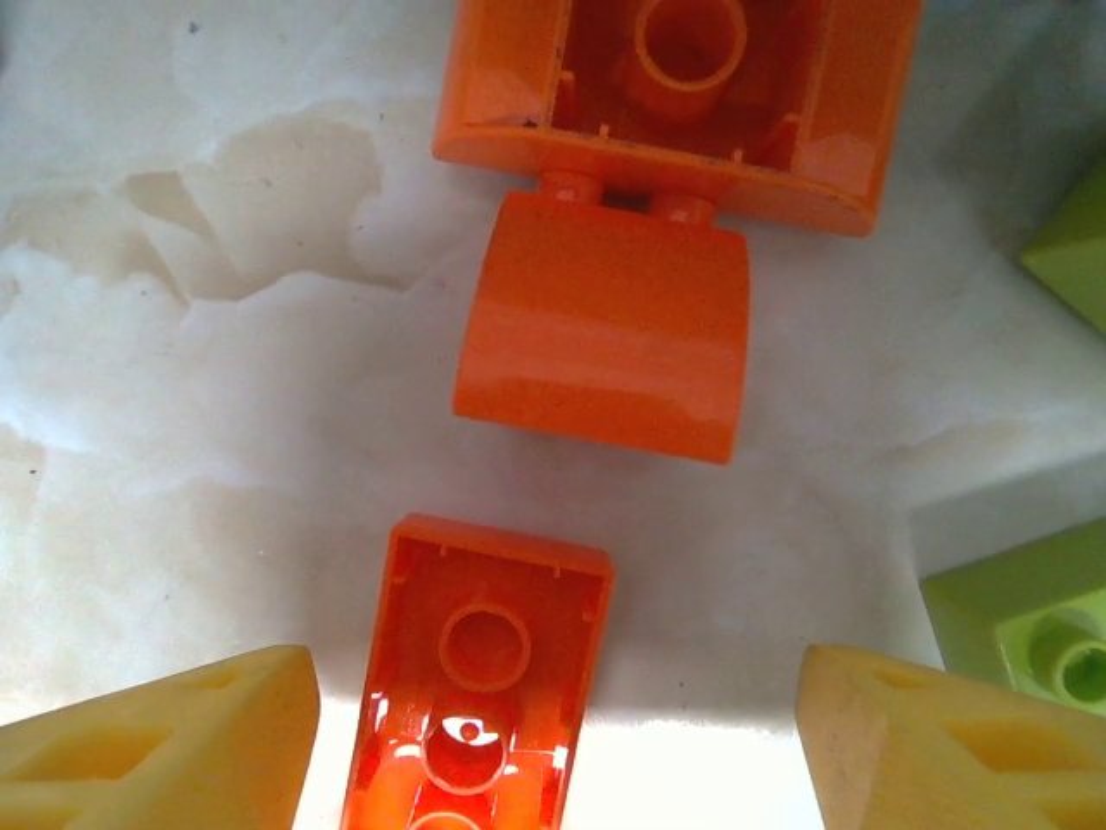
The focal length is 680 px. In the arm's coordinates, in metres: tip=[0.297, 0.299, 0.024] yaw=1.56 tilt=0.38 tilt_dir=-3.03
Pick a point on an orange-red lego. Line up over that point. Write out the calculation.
Orange-red lego: at (489, 614)
Where the gripper would land: (559, 664)
Error right in the picture ~ -0.010 m
Error up in the picture ~ 0.007 m
Picture right, in the arm's axes = (cos(yaw), sin(yaw)) = (cos(1.56), sin(1.56)) = (0.011, 1.000)
Picture up, in the arm's axes = (-sin(yaw), cos(yaw)) = (-1.000, 0.011)
Move = error right * picture right + error up * picture up = -0.010 * (0.011, 1.000) + 0.007 * (-1.000, 0.011) = (-0.007, -0.010) m
New position = tip + move = (0.297, 0.299) + (-0.007, -0.010) = (0.290, 0.289) m
Distance to move = sqrt((-0.007)**2 + (-0.010)**2) = 0.012 m
Lined up already (within 0.02 m)? 0.012 < 0.02, so yes
